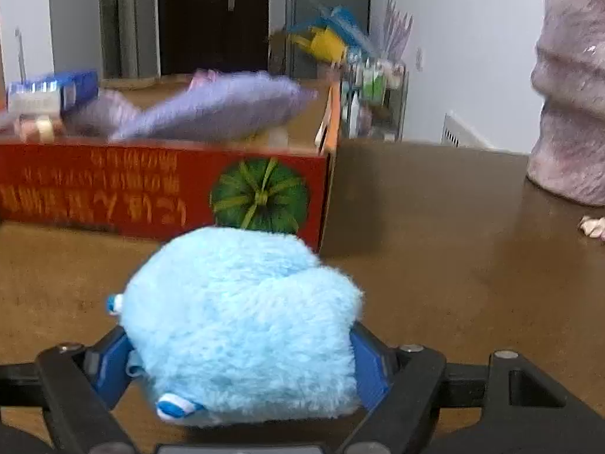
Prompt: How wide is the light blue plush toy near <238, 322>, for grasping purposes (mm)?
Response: 69 millimetres or so.

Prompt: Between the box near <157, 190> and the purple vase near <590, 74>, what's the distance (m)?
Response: About 0.396 metres apart.

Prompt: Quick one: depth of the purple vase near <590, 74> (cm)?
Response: Approximately 29.2 centimetres.

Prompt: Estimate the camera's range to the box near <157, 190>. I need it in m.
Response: Estimated at 0.268 metres.

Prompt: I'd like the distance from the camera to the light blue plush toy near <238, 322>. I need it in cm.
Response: That's 11.7 centimetres.

